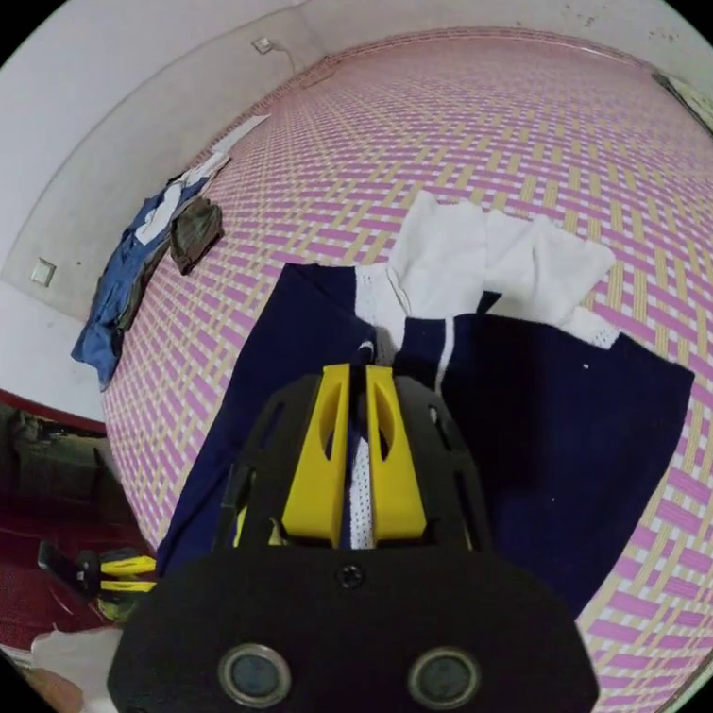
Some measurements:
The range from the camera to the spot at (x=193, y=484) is 30.9 cm.
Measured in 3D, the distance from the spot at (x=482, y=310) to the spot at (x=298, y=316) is 21.7 cm.
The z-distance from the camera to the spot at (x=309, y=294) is 34.3 cm.
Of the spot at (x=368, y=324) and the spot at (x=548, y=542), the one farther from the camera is the spot at (x=368, y=324).
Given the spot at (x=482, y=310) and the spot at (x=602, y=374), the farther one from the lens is the spot at (x=482, y=310).
